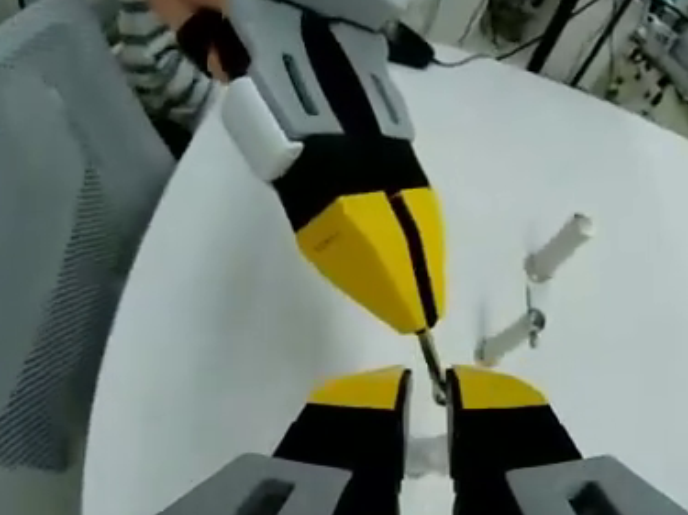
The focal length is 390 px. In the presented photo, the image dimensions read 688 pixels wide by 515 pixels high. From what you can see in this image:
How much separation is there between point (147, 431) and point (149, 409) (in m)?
0.013

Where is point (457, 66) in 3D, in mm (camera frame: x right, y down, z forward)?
(133, -230, 415)

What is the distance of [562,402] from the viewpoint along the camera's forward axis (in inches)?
8.91

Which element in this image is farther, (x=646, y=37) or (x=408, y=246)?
(x=646, y=37)

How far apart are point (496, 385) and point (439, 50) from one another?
0.448 m

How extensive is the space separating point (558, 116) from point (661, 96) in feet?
7.655

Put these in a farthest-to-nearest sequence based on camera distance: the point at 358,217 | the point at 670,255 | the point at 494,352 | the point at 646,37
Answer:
the point at 646,37 > the point at 670,255 > the point at 494,352 > the point at 358,217

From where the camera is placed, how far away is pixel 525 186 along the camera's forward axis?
328 millimetres

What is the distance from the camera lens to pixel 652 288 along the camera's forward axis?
287mm

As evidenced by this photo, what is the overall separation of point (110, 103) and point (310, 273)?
185 millimetres

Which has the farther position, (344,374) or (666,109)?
(666,109)

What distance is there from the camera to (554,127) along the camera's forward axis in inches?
15.23

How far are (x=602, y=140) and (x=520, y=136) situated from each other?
0.146 m

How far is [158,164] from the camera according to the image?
27.4 cm

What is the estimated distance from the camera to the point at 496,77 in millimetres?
418

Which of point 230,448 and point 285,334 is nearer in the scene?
point 230,448

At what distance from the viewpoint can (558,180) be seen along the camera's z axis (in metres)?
0.340

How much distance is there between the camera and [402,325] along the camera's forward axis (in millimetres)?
117

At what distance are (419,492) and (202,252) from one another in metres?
0.198

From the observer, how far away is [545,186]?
13.11 inches

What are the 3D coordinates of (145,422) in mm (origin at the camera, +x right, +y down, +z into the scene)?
(-117, 98, 190)

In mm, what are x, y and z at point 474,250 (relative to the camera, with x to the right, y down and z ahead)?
(98, -4, 282)

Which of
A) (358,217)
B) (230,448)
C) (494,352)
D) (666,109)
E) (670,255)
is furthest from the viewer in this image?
(666,109)
